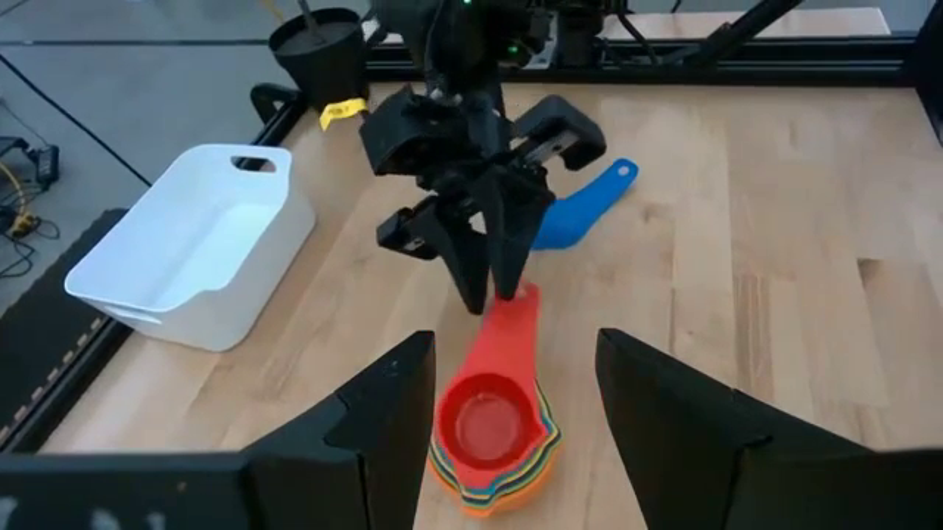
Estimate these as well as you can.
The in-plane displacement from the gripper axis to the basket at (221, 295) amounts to 221 mm to the left and 99 mm down.
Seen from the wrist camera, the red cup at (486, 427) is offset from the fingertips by 3 mm to the left.
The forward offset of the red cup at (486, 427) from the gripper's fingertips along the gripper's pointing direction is 146 mm.
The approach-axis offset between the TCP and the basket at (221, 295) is 265 mm.
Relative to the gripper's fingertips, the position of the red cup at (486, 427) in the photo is lower.
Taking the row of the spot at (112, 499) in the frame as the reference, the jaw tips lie above it.
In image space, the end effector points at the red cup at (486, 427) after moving down.
